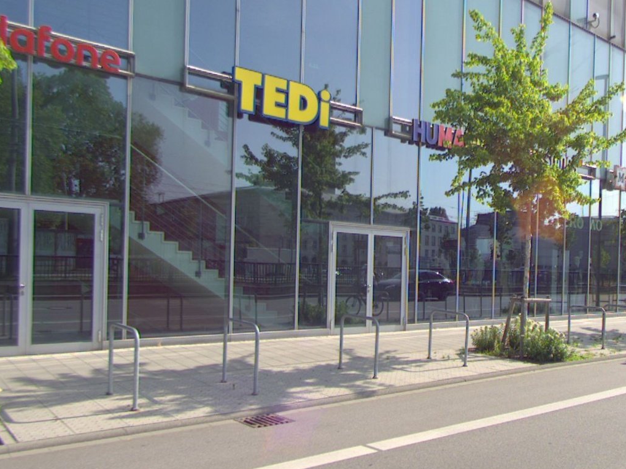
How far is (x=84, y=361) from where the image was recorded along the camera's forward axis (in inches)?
368

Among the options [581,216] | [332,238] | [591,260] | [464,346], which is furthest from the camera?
[581,216]

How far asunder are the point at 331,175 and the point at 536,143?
788 cm

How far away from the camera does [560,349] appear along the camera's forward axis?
1082cm

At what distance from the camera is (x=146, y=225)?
11604 mm

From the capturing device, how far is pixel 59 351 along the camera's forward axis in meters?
10.1

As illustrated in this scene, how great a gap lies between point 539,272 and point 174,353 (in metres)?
11.6

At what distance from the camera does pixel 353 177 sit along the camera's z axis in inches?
712

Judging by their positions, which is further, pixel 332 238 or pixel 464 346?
pixel 332 238

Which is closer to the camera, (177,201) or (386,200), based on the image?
(177,201)

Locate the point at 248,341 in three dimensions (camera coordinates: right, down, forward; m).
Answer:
(-1.19, 1.95, 11.58)

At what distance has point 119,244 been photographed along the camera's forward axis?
12.6 m

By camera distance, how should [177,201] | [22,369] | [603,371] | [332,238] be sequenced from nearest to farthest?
[22,369] → [603,371] → [332,238] → [177,201]

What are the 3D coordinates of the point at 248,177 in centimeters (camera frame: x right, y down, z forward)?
(-176, -152, 1736)

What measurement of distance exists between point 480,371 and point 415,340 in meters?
3.12

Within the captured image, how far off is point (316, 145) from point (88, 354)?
28.2ft

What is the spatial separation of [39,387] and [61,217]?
10.8ft

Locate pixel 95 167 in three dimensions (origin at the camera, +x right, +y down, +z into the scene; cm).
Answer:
(-360, -107, 1071)

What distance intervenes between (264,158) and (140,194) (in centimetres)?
408

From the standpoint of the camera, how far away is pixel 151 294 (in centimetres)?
1393

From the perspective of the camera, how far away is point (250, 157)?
16.4 m

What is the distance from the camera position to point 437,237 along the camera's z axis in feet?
221

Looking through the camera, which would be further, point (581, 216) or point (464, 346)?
point (581, 216)
